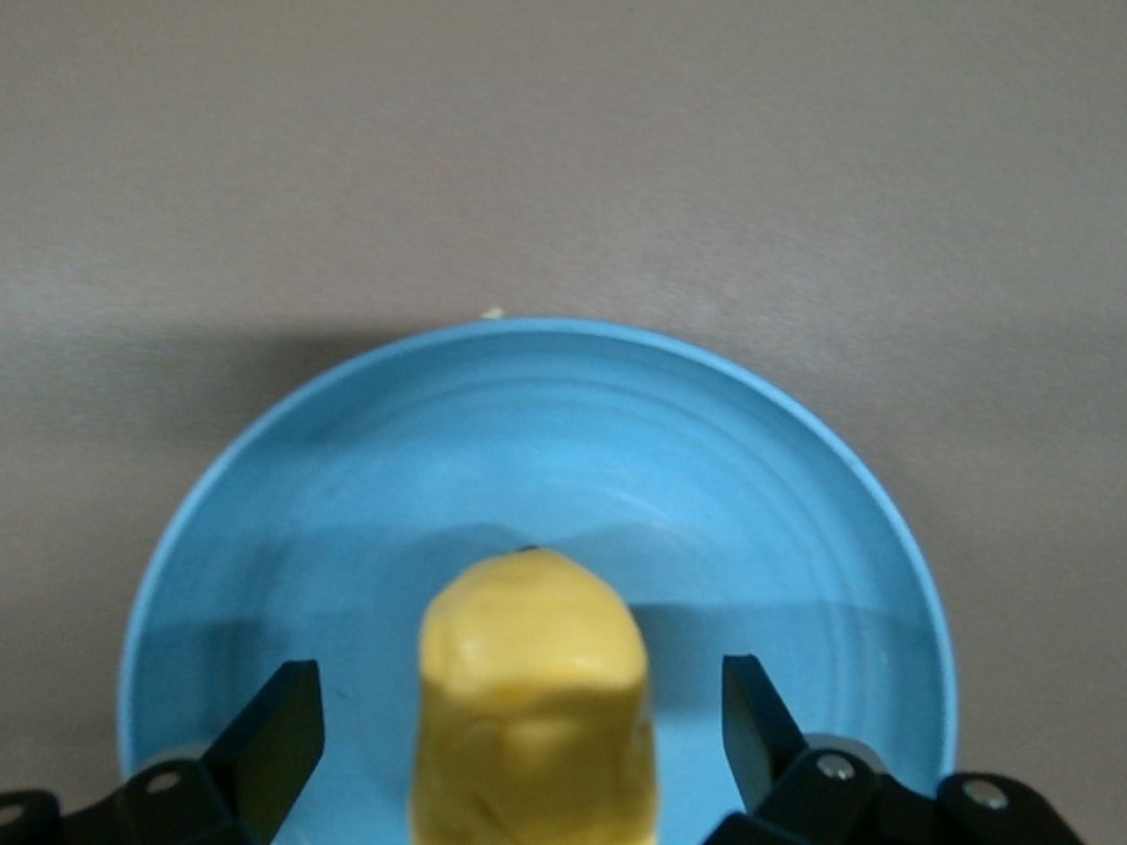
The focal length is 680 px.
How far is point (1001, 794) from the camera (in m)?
0.094
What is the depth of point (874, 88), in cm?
16.7
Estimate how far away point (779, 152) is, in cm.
16.9
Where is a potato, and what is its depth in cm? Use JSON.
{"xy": [537, 687], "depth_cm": 12.3}
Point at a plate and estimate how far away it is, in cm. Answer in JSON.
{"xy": [529, 442], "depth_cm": 16.6}
